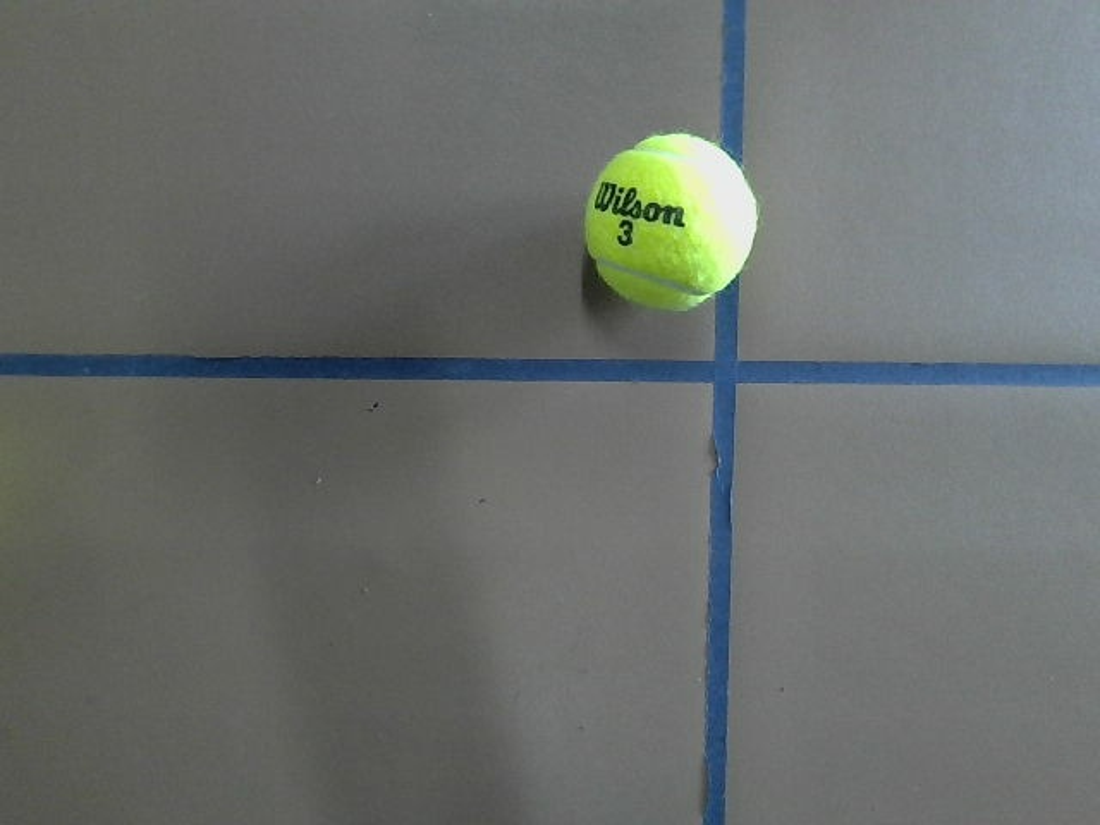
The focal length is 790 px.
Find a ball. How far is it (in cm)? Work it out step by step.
Location: (671, 215)
Endpoints: (593, 261), (747, 184)
Size in pixels = √((747 - 593)² + (261 - 184)²) = 172 px
Real size ≈ 6.5 cm
Depth = focal length × real size / size in pixels = 790 × 6.5 / 172 = 29.9 cm
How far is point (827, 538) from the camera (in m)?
0.364
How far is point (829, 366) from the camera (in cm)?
36.1
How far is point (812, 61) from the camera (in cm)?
35.4
